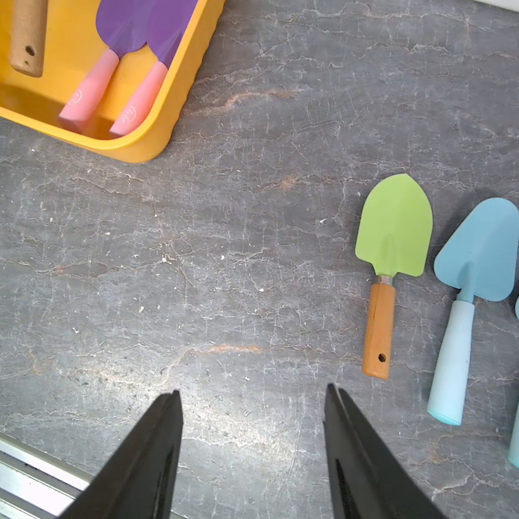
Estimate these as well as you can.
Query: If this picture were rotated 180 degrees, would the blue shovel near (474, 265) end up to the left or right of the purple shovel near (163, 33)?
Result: left
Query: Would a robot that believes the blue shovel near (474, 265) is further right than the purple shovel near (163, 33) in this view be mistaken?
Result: no
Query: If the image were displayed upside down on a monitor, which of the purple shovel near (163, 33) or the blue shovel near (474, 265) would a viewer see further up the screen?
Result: the blue shovel
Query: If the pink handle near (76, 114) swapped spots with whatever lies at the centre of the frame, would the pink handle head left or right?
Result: right
